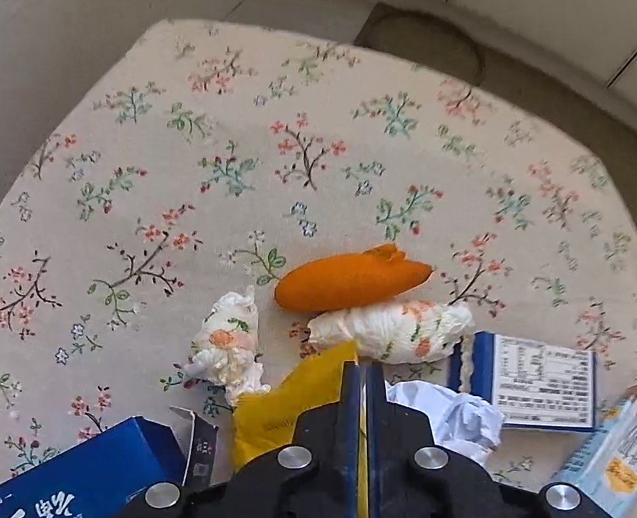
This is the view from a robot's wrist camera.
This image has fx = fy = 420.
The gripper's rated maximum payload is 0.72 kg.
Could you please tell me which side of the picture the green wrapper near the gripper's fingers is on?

The wrapper is yellow, not green; it's left of center.

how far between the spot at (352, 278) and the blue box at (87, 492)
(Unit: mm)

~170 mm.

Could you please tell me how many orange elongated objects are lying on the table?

Just one.

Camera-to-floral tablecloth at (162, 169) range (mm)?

~266 mm.

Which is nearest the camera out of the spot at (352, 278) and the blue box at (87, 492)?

The blue box.

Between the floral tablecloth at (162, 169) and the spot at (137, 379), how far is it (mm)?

~137 mm.

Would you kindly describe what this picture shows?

A black gripper reaches over a table with a floral cover, where crumpled papers, boxes, a yellow wrapper and an orange item are scattered.

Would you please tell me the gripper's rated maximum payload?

0.72 kg.

